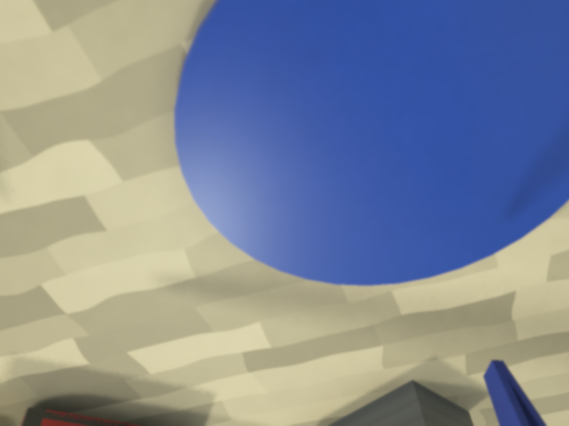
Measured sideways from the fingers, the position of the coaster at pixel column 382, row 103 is 3 cm right.
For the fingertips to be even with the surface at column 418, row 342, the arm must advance 3 cm.
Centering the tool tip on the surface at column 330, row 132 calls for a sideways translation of 2 cm right.
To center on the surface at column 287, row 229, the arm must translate right.
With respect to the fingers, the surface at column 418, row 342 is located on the right.
